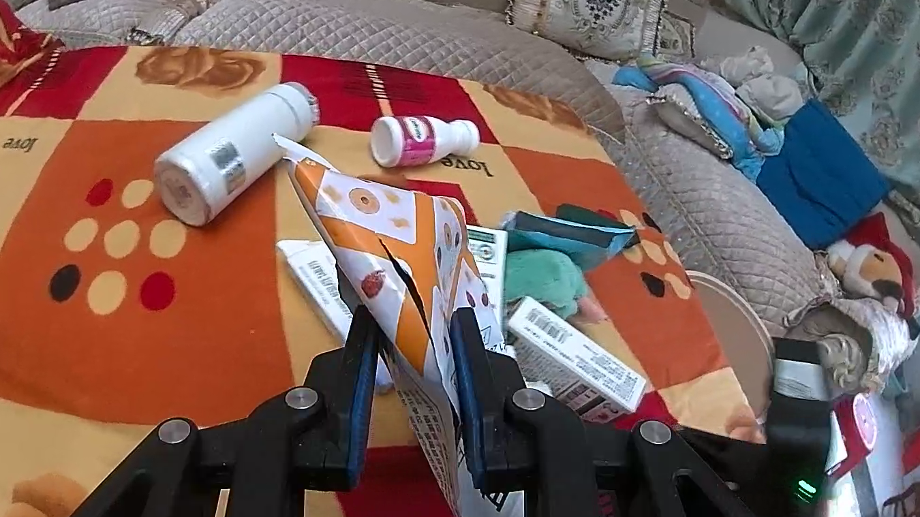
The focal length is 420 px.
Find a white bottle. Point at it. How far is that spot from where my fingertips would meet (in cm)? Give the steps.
Where the fingertips would meet: at (412, 330), depth ≈ 13.1 cm
White bottle: at (397, 139), depth ≈ 38.1 cm
Ahead = object depth − fingertip depth = 38.1 − 13.1 = 25.0 cm
Right of the fingertips ≈ -1.4 cm
Down from the fingertips ≈ -11.0 cm
Straight-line distance = √(ahead² + right² + down²) = √(25.0² + (-1.4)² + (-11.0)²) = 27.3 cm
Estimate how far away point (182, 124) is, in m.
0.39
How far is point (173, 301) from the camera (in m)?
0.25
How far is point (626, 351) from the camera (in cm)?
30.9
